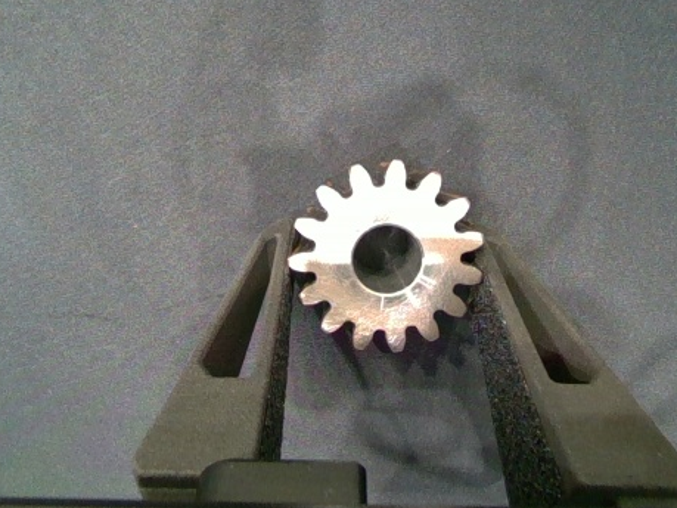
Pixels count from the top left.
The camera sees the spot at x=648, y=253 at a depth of 132 millimetres.
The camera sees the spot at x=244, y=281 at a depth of 99 millimetres.
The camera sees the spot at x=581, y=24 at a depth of 120 millimetres.
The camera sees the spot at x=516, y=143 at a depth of 126 millimetres.
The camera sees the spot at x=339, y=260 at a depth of 103 millimetres.
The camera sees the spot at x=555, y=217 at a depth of 130 millimetres.
